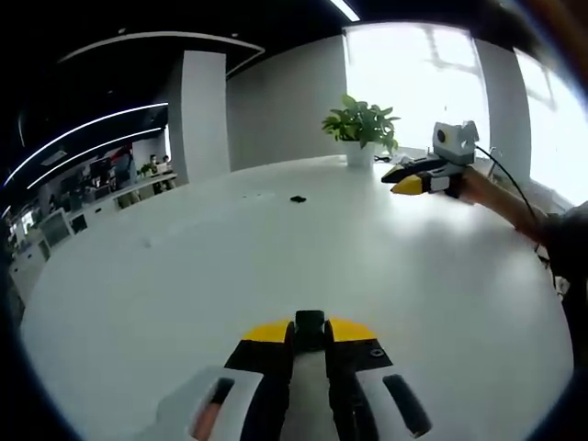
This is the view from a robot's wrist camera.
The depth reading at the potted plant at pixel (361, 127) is 74.2 cm.
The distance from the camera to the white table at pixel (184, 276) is 18.1 cm.
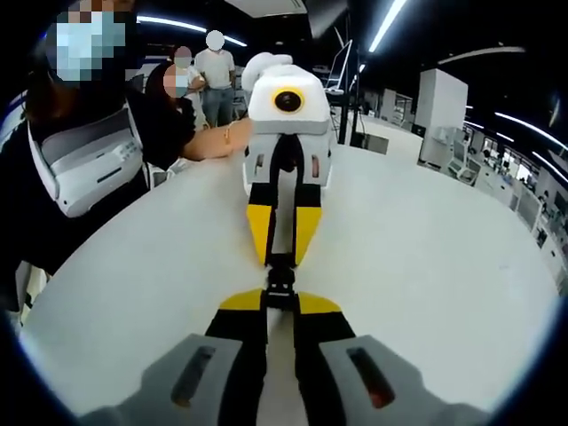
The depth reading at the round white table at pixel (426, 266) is 15.8 cm.
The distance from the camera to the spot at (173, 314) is 11.0 cm.
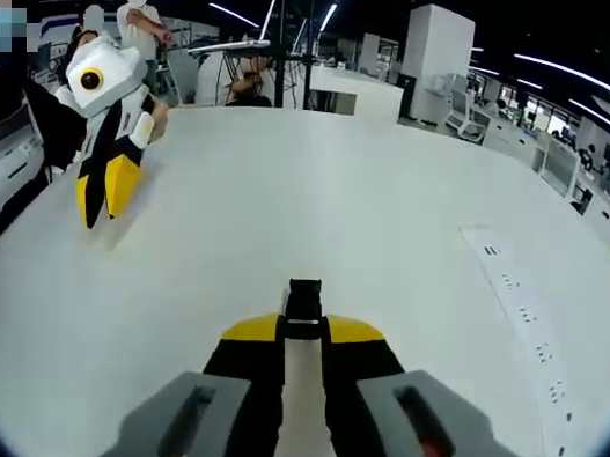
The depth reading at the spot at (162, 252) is 17.6 cm.
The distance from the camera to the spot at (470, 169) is 40.4 cm.
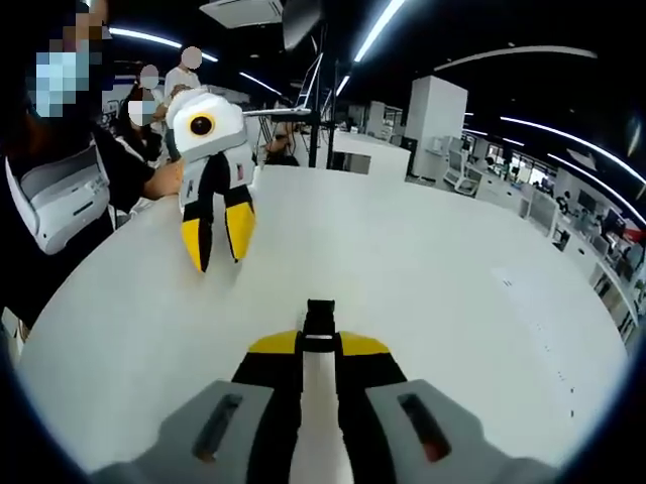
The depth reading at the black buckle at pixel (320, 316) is 14.2 cm.
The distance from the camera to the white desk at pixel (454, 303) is 19.5 cm.
